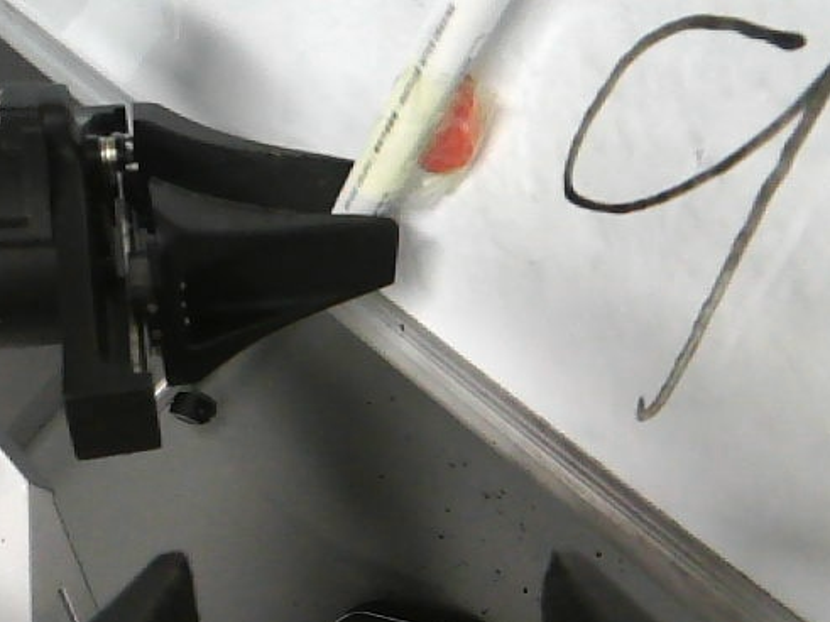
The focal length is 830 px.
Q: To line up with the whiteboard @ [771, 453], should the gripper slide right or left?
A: Right.
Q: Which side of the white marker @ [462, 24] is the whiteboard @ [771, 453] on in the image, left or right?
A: Right.
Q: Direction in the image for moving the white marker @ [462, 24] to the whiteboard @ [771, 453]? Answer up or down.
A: Down.
